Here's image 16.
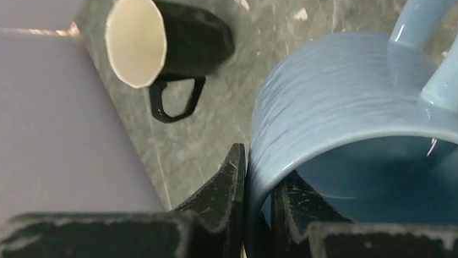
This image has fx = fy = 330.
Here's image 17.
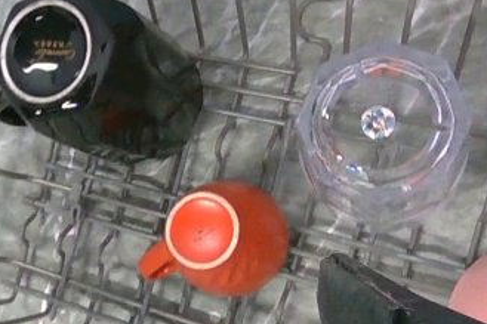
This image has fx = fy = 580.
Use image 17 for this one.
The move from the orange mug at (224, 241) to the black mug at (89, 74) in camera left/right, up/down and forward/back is 2.4 inches left, 2.9 inches up and 1.1 inches back.
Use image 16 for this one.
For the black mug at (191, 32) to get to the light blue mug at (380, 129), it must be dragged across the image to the right.
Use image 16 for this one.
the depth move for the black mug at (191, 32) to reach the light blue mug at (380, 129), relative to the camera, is closer
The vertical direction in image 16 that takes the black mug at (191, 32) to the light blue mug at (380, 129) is down.
